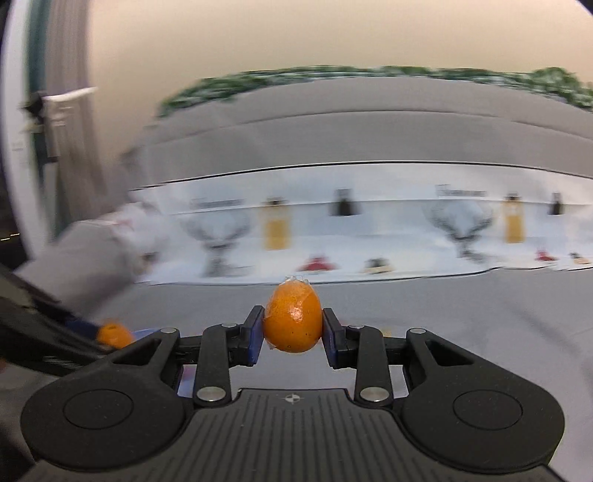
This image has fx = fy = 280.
Is the gap between the camera and the surface at (218, 193) smaller than 300 millimetres? Reply YES or NO. Answer: NO.
What distance is there between the surface at (218, 193) and the surface at (338, 68)? Use mm. Don't use digits. Answer: Four hundred eighty-six millimetres.
What is the depth value of the surface at (248, 264)? Use mm. Don't use digits. Answer: Six hundred sixty-two millimetres.
Which is farther from the spot the photo was taken from, the surface at (234, 201) or the surface at (313, 357)? Answer: The surface at (234, 201).
What's the depth of the surface at (338, 68) in this frame? Use mm. Don't use digits. Answer: Six hundred fifty-five millimetres.
Less than 2000 millimetres between the lens and the surface at (213, 78)? Reply YES or NO. Answer: YES.
